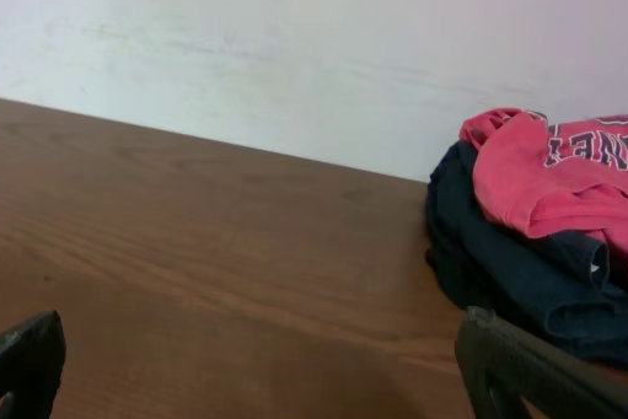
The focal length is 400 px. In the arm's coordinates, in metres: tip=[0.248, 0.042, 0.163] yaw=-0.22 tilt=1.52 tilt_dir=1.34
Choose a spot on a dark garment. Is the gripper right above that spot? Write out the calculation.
Dark garment: at (529, 281)
Where the gripper would land: below the picture
Gap right in the picture ≈ 0.214 m
Gap up in the picture ≈ 0.168 m
Picture right, in the arm's axes = (cos(yaw), sin(yaw)) = (cos(-0.22), sin(-0.22)) = (0.976, -0.218)
Picture up, in the arm's axes = (-sin(yaw), cos(yaw)) = (0.218, 0.976)
Move = gap right × picture right + gap up × picture up = 0.214 × (0.976, -0.218) + 0.168 × (0.218, 0.976) = (0.245, 0.117) m
New position = tip + move = (0.248, 0.042) + (0.245, 0.117) = (0.493, 0.159) m
Length of the move = √(0.245² + 0.117²) = 0.272 m
Lined up (within 0.02 m)? 0.272 ≥ 0.02, so no
